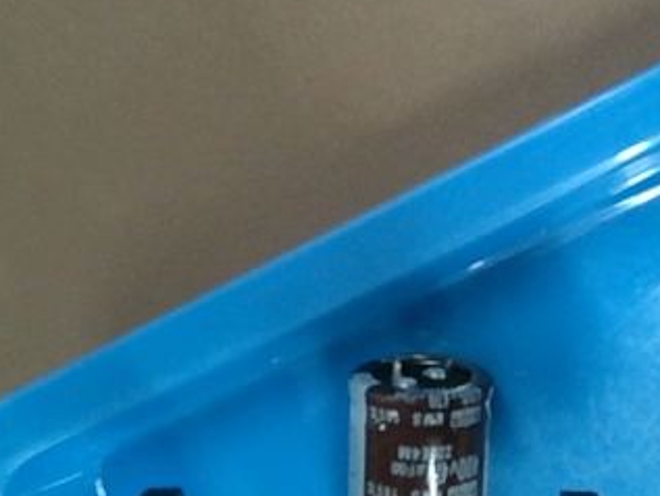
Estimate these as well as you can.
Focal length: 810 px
<question>How far away from the viewer does the surface at (321, 119) sit? Use a full sentence.</question>
<answer>Along the camera's viewing axis, the surface at (321, 119) is 18.3 cm out.</answer>
<question>The surface at (513, 294) is how far from the camera? Use a full sentence.</question>
<answer>The surface at (513, 294) lies at roughly 17.6 cm from the camera.</answer>
<question>checking depth order, the surface at (454, 11) or the surface at (23, 163) nearer the camera? Use a full sentence.</question>
<answer>Of the two, the surface at (454, 11) and the surface at (23, 163), the one nearest the camera is the surface at (454, 11).</answer>
<question>How far off is the surface at (165, 292) from whoever took this picture? Use a full sentence.</question>
<answer>The distance from the camera to the surface at (165, 292) is 19.7 cm.</answer>
